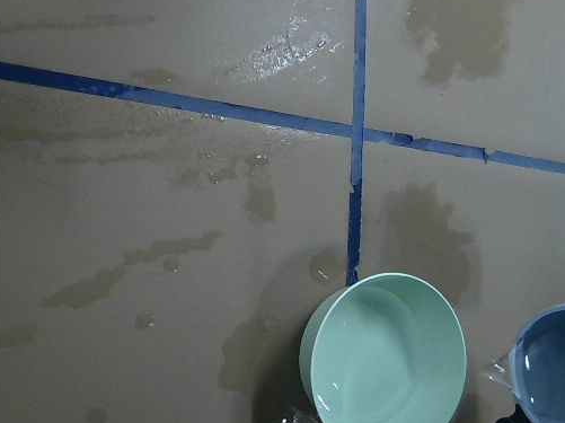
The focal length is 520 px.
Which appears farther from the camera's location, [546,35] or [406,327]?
[546,35]

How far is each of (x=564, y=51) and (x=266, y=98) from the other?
1.023ft

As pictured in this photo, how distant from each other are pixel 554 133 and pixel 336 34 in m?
0.23

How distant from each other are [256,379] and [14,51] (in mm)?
252

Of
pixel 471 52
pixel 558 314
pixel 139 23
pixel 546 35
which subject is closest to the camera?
pixel 558 314

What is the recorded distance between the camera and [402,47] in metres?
0.42

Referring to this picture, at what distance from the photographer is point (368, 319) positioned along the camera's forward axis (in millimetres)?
376

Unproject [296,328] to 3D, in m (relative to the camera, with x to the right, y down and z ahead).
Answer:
(0.009, 0.081, 0.363)

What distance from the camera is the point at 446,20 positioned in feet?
1.43

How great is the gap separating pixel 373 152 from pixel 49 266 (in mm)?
237

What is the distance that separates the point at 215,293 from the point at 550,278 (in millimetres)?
301

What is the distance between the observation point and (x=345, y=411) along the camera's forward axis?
36.4 cm

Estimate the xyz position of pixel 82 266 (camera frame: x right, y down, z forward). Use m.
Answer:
(-0.118, 0.033, 0.316)

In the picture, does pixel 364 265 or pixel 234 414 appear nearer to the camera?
pixel 234 414

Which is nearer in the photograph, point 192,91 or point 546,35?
point 192,91

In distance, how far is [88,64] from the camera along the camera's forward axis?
0.33 m

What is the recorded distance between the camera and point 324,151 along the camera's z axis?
15.07 inches

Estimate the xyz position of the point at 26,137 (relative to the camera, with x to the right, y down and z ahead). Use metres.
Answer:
(-0.149, -0.043, 0.310)

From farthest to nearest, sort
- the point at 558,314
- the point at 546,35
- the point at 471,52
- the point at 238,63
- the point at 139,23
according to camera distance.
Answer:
the point at 546,35 → the point at 471,52 → the point at 238,63 → the point at 139,23 → the point at 558,314

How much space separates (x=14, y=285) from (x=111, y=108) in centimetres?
11.8

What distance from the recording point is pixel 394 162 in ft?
1.33

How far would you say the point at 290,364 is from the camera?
360mm

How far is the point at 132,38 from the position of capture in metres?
0.34
